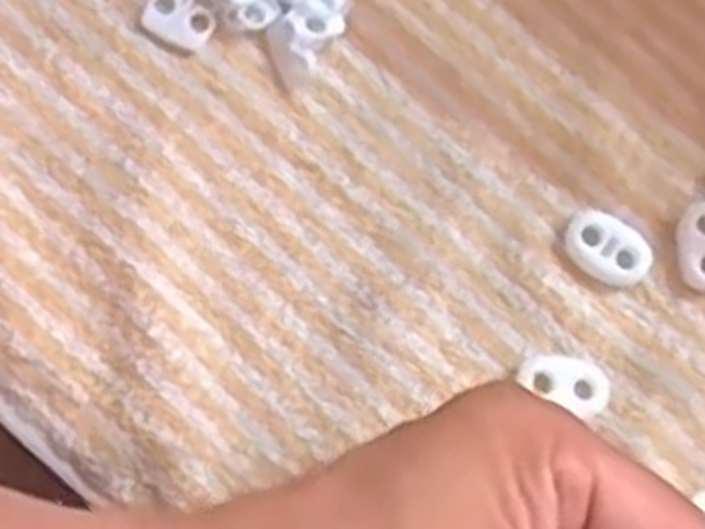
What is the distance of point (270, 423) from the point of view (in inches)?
12.58

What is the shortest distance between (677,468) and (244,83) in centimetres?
14.6

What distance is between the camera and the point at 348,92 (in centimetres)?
33.6

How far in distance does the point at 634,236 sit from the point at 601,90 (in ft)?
0.14

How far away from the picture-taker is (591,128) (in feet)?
1.10

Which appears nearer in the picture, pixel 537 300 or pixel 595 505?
pixel 595 505

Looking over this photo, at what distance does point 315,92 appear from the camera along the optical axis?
335 mm

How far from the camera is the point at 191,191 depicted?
32.8cm

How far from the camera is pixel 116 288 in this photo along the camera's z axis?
0.32 meters

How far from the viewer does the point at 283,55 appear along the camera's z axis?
332 millimetres

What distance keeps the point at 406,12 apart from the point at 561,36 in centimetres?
4.2

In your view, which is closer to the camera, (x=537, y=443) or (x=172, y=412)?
(x=537, y=443)

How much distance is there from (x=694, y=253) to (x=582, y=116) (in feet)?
0.15

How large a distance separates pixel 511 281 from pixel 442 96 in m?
0.05

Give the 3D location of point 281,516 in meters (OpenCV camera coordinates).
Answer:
(-0.013, 0.047, 0.244)

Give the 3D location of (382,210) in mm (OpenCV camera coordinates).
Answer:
(8, -14, 330)

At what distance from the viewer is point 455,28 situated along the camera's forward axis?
34.1cm

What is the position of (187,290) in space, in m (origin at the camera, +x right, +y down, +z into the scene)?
(-0.041, 0.007, 0.322)

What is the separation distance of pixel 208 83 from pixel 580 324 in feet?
0.37

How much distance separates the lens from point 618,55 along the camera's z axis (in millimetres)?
339

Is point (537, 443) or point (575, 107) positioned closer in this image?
point (537, 443)
